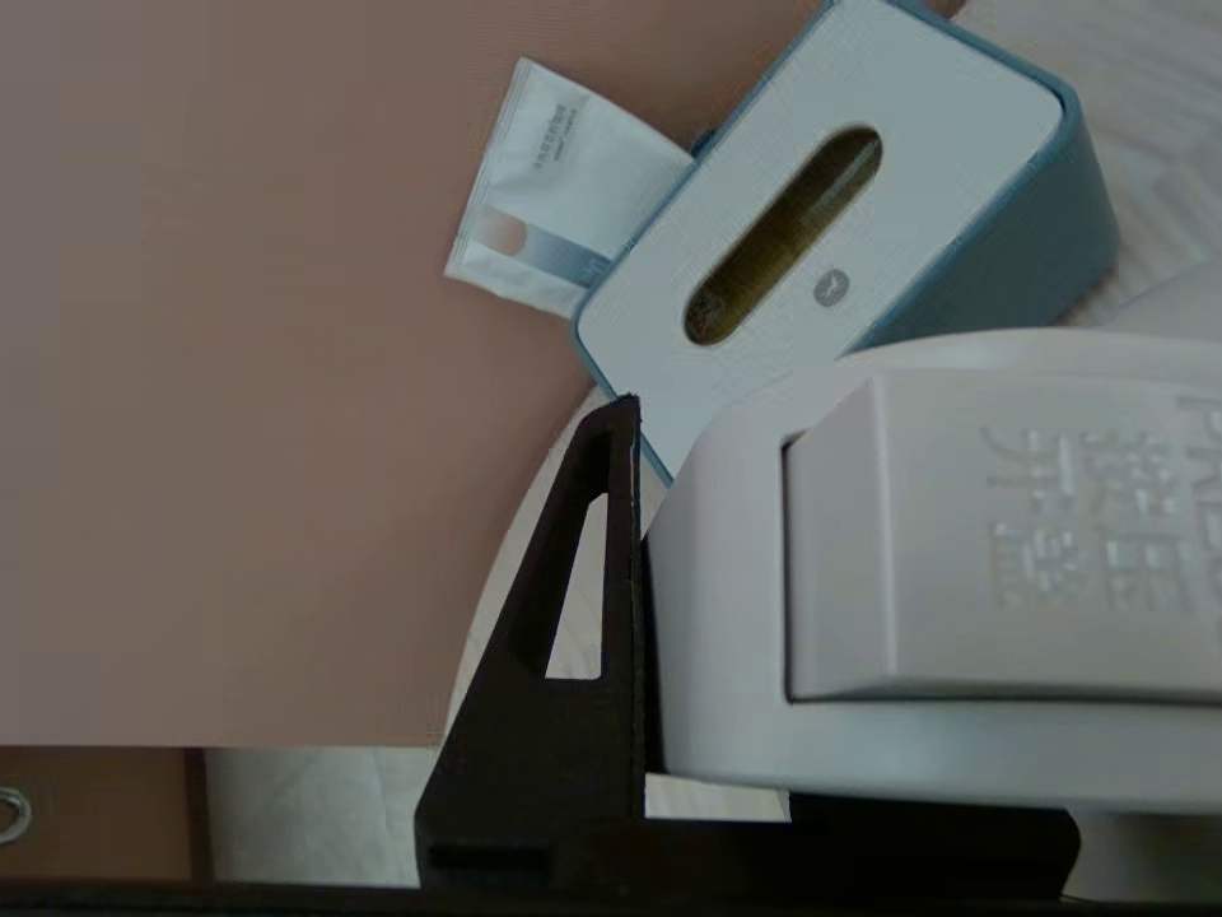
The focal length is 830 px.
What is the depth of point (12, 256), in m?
0.30
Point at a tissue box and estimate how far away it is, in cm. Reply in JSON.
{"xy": [887, 212], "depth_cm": 27.1}
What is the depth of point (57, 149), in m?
0.28
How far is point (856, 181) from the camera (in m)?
0.28
